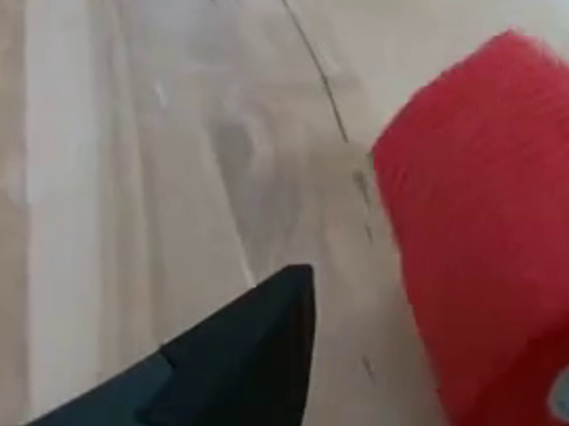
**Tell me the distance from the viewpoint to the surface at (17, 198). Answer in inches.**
about 6.7 in

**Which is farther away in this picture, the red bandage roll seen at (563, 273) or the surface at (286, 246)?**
the surface at (286, 246)

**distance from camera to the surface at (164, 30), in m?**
about 0.213 m

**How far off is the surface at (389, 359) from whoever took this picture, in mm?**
about 131 mm

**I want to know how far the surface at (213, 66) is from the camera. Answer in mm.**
about 199 mm

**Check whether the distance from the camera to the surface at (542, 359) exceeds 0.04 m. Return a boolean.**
true

